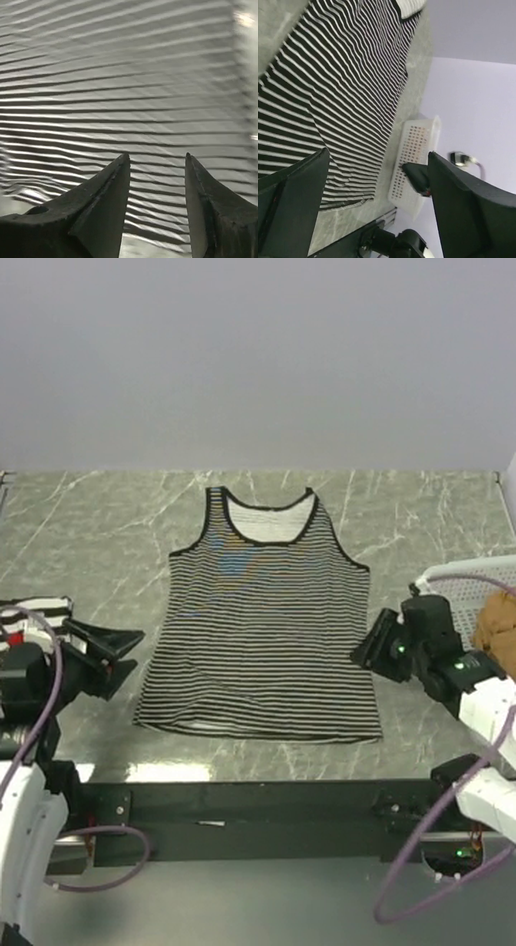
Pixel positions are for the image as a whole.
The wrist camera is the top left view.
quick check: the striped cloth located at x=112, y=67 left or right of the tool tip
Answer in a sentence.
I'm going with left.

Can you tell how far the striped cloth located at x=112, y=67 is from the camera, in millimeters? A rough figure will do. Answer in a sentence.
It's about 238 millimeters away.

